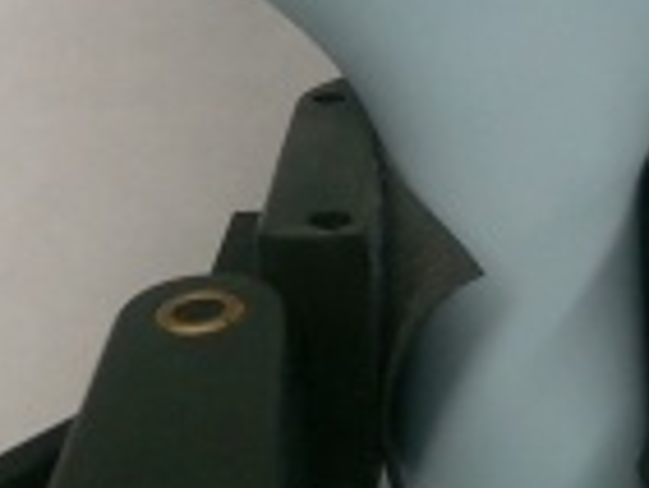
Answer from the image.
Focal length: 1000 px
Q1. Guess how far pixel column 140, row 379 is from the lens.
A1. 71 mm.

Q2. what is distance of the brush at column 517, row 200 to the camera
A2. 92 mm.

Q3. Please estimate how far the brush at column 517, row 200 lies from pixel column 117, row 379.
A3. 40 mm.

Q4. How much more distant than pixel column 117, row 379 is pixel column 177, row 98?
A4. 103 mm.

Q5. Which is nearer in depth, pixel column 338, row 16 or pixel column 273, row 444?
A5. Pixel column 273, row 444.

